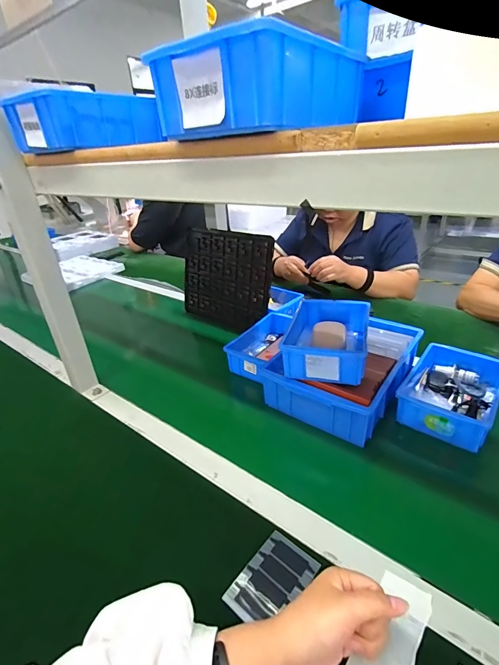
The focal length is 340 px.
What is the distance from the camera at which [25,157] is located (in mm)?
526

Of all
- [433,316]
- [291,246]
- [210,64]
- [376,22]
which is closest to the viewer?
[210,64]

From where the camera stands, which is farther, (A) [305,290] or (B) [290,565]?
(A) [305,290]

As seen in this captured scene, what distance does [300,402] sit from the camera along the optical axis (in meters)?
0.592

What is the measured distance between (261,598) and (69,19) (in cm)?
146.6

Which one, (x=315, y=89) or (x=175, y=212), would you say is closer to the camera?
(x=315, y=89)

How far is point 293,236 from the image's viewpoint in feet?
4.103

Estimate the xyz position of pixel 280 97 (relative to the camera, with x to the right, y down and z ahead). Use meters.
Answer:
(0.024, -0.178, 0.260)

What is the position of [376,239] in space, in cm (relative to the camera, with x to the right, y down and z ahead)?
(40.1, -29.5, 108.7)

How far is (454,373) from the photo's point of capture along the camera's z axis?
652 mm

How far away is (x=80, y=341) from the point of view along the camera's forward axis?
0.676m

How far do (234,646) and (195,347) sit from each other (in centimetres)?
86.2

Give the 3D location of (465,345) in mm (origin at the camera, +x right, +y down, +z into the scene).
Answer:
(532, 32, 846)

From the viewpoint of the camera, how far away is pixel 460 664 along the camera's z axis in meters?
0.312

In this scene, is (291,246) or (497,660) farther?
(291,246)

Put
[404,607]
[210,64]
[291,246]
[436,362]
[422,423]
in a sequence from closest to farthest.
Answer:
[210,64] → [404,607] → [422,423] → [436,362] → [291,246]

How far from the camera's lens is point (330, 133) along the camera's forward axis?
24.9 centimetres

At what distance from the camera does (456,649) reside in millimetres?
320

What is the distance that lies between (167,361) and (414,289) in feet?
2.618

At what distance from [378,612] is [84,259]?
164.5cm

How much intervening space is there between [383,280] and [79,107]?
843mm

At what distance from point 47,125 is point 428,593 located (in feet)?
2.276

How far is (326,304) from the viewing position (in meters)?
0.682
